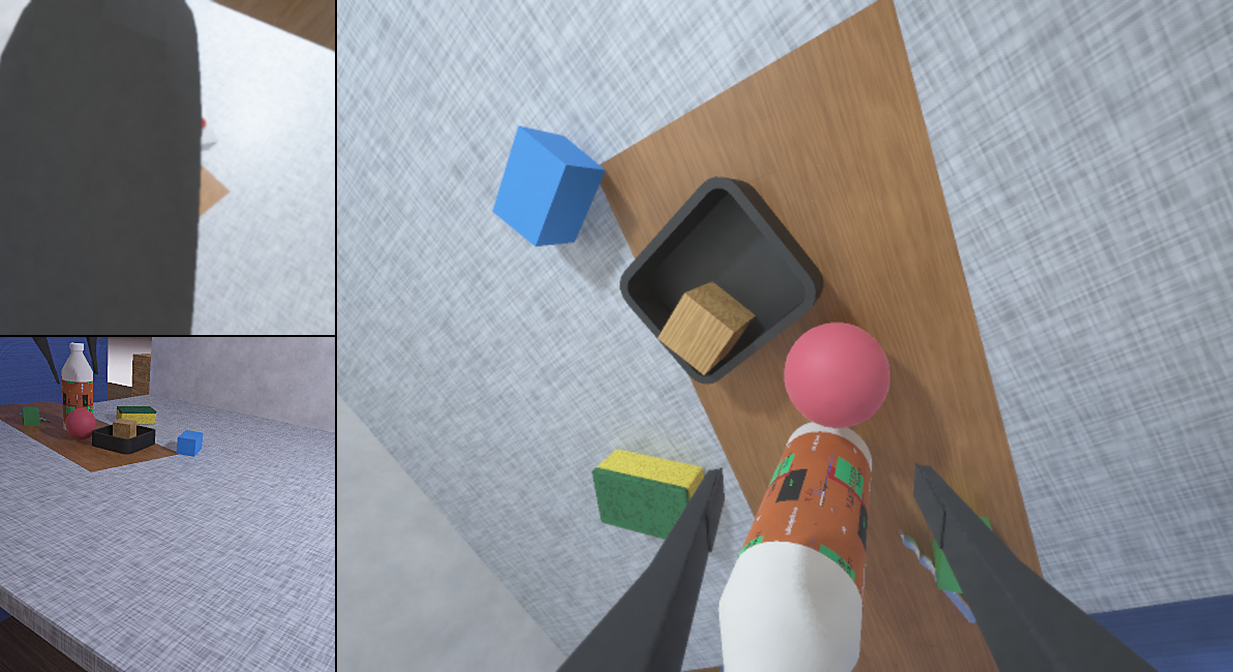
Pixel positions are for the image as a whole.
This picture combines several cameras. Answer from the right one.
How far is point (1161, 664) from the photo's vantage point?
1.331ft

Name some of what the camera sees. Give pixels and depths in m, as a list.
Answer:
- sponge (644, 491): 0.317 m
- ball (837, 375): 0.202 m
- block (706, 326): 0.237 m
- tray (727, 262): 0.263 m
- bottle (803, 562): 0.173 m

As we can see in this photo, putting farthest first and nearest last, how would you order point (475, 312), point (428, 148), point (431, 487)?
point (431, 487) > point (475, 312) > point (428, 148)

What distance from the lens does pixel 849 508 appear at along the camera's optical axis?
21.5 centimetres

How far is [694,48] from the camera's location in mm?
227

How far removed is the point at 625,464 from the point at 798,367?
218 mm

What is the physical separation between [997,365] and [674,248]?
23.7 centimetres

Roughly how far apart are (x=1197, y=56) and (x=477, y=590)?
810 millimetres

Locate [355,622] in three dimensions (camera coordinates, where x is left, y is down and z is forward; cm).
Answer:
(45.5, 30.3, 38.9)

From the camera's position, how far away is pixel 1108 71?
7.17 inches

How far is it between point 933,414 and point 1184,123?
7.95 inches

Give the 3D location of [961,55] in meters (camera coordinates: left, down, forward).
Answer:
(-0.094, -0.149, 0.195)

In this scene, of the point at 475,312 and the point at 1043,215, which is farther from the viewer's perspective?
the point at 475,312

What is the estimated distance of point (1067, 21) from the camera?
0.18m

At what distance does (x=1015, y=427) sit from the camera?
250 mm

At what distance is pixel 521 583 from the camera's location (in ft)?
1.59

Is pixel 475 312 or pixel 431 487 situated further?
pixel 431 487

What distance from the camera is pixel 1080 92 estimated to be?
7.38 inches
